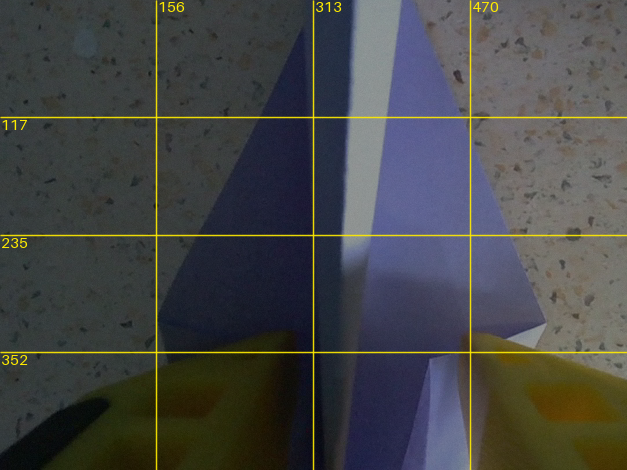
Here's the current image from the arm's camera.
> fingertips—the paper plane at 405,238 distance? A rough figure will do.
Roughly 1 inch.
